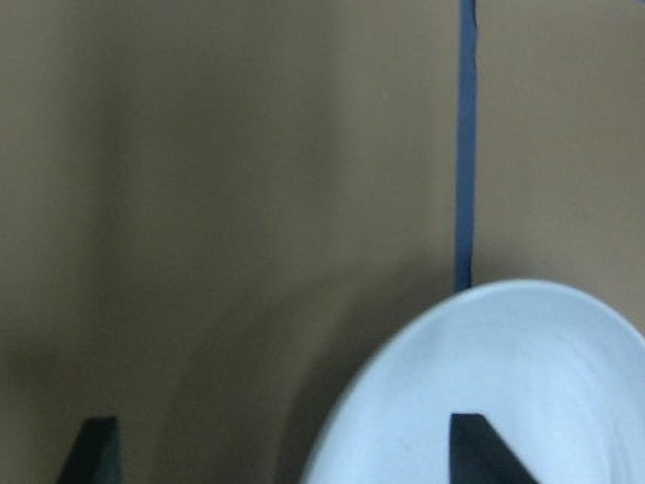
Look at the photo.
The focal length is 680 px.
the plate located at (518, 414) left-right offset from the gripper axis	Right 10.5 cm.
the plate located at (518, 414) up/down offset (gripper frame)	Down 4.4 cm.
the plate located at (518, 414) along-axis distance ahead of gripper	11.3 cm.
